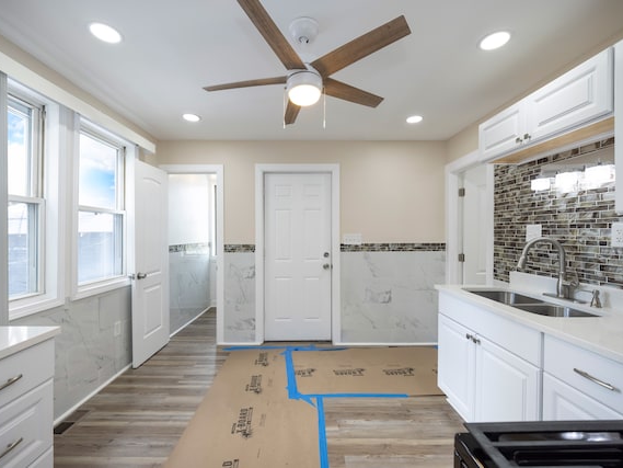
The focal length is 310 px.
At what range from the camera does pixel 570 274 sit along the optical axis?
198cm

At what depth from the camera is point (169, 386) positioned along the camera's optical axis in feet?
8.51

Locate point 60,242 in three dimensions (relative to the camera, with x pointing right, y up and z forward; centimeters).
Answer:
(-171, -6, 208)

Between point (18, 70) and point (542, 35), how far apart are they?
2.86 metres

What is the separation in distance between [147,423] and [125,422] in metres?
0.16

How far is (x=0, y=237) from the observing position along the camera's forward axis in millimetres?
1572

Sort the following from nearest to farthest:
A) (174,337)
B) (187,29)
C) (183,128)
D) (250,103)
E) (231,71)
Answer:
1. (187,29)
2. (231,71)
3. (250,103)
4. (183,128)
5. (174,337)

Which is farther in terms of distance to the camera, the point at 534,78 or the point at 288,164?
the point at 288,164

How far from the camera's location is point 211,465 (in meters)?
1.72

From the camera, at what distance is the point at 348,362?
3.13 m

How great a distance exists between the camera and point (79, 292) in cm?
225

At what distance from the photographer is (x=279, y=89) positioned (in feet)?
7.60

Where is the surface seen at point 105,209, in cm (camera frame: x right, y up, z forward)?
(-178, 21, 264)

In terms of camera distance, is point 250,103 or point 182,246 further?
point 182,246

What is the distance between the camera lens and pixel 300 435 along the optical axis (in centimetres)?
199

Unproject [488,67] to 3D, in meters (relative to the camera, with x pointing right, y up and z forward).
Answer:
(1.15, 1.09, 2.09)

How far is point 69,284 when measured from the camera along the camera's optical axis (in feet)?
7.09

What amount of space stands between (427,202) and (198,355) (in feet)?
9.97

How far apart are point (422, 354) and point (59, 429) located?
10.3 feet

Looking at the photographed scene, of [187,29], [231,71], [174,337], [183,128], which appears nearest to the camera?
[187,29]

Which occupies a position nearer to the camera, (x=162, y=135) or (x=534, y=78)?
(x=534, y=78)

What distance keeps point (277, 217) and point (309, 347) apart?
153cm

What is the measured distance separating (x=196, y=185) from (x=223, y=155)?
1.53 meters
